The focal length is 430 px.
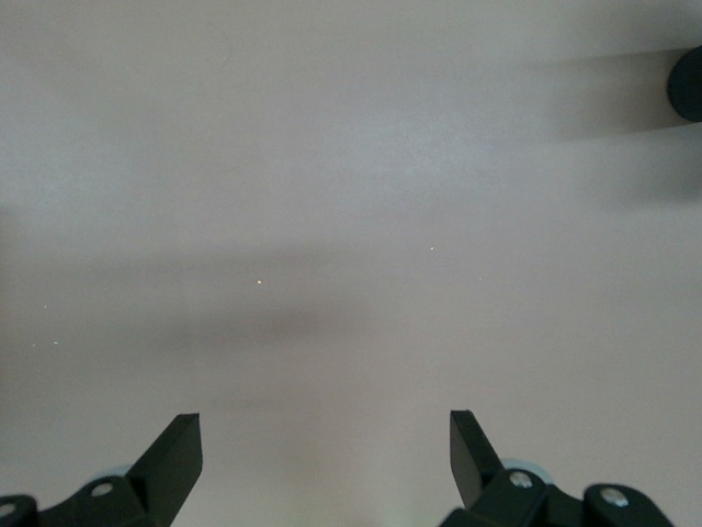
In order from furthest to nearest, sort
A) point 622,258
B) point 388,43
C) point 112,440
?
point 112,440 → point 622,258 → point 388,43

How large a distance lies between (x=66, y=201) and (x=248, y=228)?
25.3 cm

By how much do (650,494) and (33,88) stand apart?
1.064 meters

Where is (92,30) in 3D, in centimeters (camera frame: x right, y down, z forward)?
(-33.7, -30.3, 54.3)

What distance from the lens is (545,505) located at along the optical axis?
0.322 ft

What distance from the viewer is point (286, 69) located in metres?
0.551

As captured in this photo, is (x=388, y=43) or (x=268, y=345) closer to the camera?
(x=388, y=43)

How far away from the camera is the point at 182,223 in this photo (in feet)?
1.919

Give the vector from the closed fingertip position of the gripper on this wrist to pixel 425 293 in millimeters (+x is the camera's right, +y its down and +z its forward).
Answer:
(111, -20, 437)

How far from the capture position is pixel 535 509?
0.311 feet

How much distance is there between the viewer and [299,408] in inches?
24.80

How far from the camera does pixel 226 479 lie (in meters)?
0.650

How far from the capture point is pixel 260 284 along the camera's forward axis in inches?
23.59

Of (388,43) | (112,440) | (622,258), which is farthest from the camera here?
(112,440)

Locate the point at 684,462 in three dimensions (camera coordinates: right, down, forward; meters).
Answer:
(0.505, 0.301, 0.642)

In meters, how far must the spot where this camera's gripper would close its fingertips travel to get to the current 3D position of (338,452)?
0.528

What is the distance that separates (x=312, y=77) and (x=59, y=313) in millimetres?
488

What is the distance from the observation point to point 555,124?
1.841ft

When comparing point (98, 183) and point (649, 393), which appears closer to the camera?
point (98, 183)

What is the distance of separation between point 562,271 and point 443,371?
21.9cm

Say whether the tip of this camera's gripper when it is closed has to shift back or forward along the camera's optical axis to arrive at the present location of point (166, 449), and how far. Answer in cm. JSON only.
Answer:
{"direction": "back", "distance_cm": 3.8}

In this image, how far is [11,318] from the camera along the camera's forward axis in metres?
0.608

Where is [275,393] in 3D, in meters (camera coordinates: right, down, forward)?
(-0.115, 0.189, 0.626)

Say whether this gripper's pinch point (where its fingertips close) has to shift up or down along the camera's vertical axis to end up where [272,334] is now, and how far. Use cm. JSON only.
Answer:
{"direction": "down", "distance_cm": 4.0}

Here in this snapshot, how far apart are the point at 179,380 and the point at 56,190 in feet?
1.032

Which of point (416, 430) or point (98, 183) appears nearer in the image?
point (98, 183)

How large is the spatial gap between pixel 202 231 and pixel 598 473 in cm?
69.4
